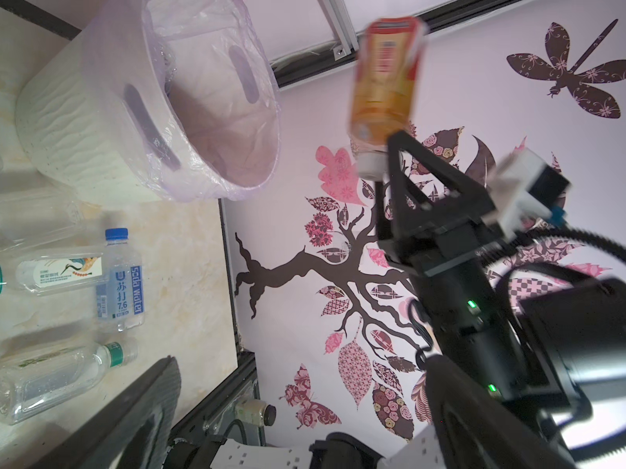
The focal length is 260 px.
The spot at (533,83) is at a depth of 531 mm.
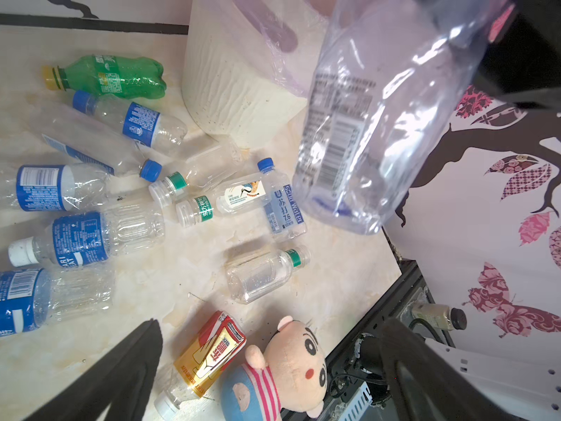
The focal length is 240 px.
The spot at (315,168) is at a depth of 103 mm.
